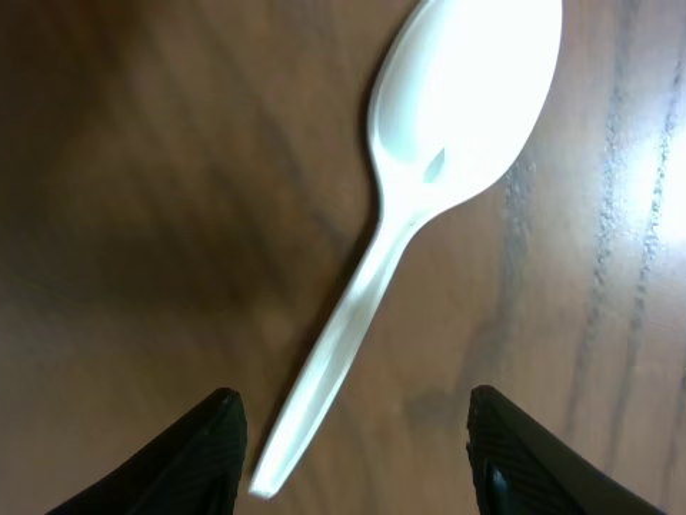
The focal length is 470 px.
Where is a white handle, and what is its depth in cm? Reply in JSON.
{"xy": [319, 381], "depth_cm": 14.0}
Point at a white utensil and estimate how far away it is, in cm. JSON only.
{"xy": [462, 85], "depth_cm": 10.6}
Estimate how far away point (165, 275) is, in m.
0.134
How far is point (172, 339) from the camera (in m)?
0.141
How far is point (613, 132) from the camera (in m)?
0.111
